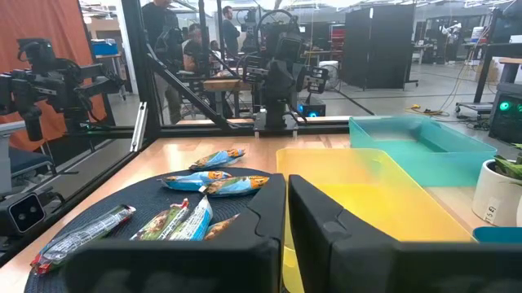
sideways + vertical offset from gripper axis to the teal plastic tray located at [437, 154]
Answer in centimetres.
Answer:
Right 28.8 cm, down 11.4 cm
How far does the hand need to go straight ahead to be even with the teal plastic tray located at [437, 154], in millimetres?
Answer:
317 mm
